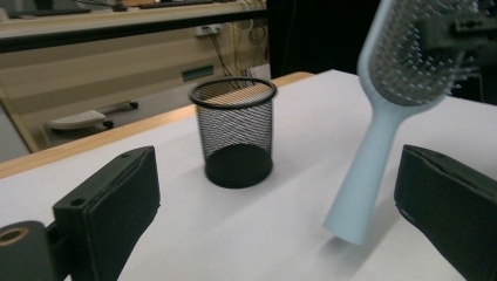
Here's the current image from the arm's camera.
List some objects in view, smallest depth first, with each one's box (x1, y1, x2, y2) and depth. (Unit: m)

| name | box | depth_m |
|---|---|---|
| black mesh pen holder | [190, 77, 277, 189] | 0.236 |
| white power outlet | [195, 23, 223, 36] | 1.431 |

